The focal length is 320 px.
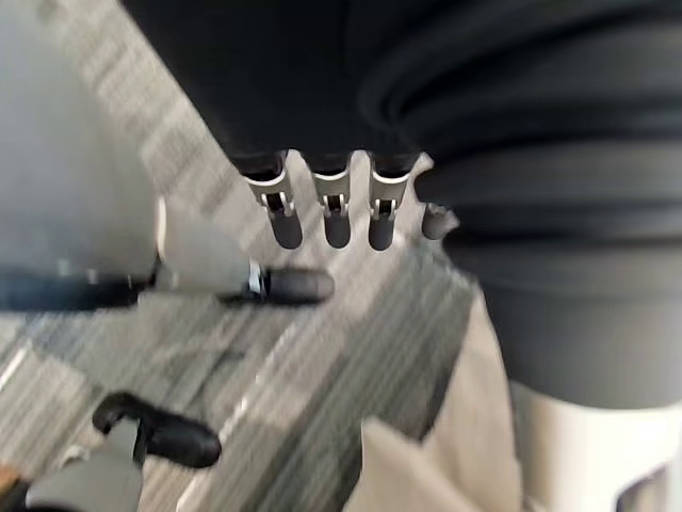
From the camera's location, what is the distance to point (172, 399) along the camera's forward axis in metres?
0.56

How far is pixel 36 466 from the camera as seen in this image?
1.777 ft

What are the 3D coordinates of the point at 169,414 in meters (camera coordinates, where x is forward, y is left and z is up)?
(0.530, 0.296, -0.243)

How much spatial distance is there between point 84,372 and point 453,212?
2.309 ft

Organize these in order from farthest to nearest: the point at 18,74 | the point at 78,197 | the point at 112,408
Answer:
the point at 112,408, the point at 78,197, the point at 18,74

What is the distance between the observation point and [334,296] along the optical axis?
0.57 m

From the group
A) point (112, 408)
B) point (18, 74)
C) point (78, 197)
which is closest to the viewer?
point (18, 74)

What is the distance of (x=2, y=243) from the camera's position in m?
0.11

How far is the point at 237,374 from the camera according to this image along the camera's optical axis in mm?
563

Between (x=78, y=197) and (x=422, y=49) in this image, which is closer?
(x=422, y=49)

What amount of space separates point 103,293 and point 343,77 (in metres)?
0.17

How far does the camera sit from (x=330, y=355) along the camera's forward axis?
572 mm

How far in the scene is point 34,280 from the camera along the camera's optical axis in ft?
0.42

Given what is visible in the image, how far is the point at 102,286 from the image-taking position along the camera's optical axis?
0.17 metres

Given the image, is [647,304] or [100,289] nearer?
[647,304]

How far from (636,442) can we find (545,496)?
2.6 cm

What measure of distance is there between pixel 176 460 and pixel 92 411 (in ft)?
0.59

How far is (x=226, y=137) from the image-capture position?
3.53 inches

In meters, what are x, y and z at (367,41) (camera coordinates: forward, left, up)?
(0.053, -0.003, 0.037)

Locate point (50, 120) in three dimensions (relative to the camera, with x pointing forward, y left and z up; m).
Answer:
(0.105, 0.099, 0.048)

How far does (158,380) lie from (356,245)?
16.39 inches

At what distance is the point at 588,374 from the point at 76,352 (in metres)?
0.72

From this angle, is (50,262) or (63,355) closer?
(50,262)
